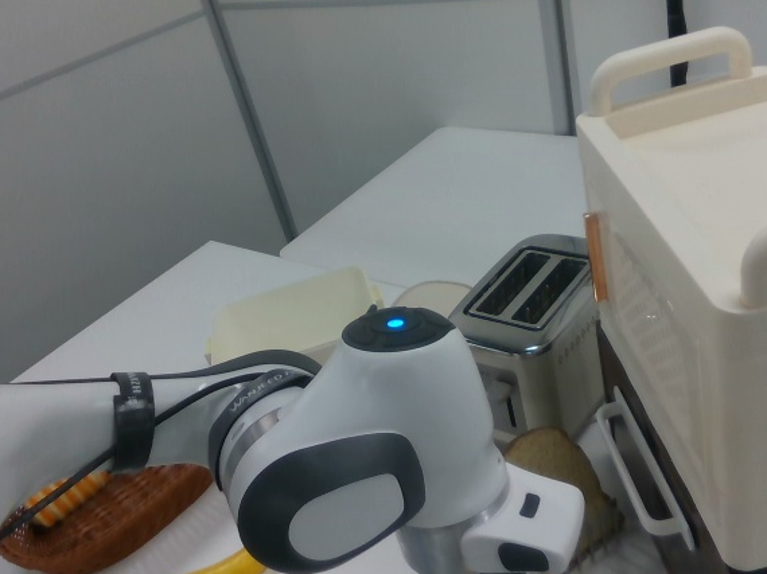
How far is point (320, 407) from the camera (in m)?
0.483
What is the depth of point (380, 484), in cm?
47.4
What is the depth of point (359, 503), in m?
0.472
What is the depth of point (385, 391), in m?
0.481
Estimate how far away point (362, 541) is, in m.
0.481
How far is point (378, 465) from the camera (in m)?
0.474
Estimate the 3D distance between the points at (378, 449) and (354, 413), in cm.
2.6
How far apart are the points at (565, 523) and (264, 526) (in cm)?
19.6
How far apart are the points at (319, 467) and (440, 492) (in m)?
0.089
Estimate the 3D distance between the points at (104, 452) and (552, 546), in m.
0.294
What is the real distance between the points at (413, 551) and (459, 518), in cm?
4.7
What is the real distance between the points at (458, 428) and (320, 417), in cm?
8.5
